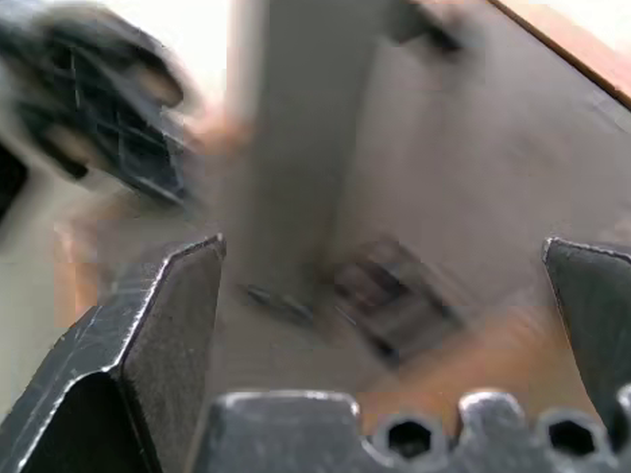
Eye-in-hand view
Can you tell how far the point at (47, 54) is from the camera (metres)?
About 0.173 metres

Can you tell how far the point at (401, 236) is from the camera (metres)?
About 0.158 metres

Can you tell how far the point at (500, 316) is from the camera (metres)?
About 0.137 metres

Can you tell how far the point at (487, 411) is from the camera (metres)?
About 0.053 metres

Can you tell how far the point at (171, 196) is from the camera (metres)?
About 0.160 metres

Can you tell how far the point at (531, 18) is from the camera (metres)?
About 0.175 metres

